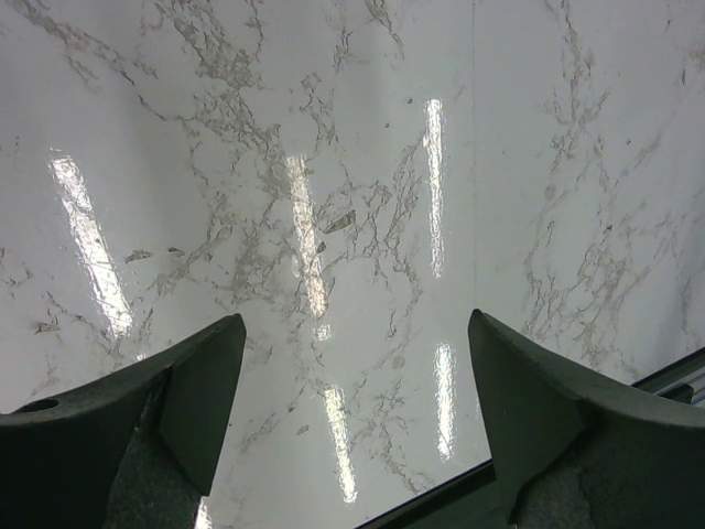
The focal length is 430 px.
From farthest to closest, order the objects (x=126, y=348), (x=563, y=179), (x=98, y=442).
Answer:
(x=563, y=179) > (x=126, y=348) > (x=98, y=442)

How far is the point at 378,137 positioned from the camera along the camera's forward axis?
0.937 feet

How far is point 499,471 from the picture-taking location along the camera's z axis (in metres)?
0.114

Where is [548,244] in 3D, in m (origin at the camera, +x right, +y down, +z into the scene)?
(0.170, -0.020, 0.388)

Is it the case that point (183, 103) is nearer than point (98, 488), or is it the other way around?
point (98, 488)

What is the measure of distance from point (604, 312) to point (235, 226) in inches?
15.66

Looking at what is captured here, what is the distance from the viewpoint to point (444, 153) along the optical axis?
1.020ft

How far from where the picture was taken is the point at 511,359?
105mm

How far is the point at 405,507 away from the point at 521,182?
12.99 inches

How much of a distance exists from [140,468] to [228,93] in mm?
211

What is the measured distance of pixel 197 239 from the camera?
0.259 meters

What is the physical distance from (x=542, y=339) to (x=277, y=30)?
362 mm

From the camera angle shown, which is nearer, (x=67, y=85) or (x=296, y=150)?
(x=67, y=85)

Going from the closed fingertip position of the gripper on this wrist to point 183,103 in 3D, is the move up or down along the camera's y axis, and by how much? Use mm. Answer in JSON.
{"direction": "up", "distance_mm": 107}

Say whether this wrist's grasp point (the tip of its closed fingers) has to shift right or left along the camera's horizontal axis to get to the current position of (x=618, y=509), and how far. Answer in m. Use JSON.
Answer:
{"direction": "right", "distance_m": 0.042}

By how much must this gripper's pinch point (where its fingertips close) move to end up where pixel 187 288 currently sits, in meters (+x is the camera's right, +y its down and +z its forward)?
(-0.104, -0.005, 0.116)

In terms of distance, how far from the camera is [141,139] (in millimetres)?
229

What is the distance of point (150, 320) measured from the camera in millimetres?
262

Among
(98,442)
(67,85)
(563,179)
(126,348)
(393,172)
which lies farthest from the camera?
(563,179)

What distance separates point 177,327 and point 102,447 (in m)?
0.216

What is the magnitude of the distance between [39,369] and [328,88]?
0.235 meters

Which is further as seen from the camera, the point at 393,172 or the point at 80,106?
the point at 393,172

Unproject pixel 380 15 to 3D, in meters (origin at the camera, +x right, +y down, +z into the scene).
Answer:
(0.013, -0.152, 0.260)

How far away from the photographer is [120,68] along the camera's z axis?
21.5cm

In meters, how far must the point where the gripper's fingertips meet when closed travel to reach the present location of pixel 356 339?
0.188

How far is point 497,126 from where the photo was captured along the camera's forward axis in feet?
1.058

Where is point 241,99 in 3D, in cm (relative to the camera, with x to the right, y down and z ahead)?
(-6.6, -9.4, 24.3)
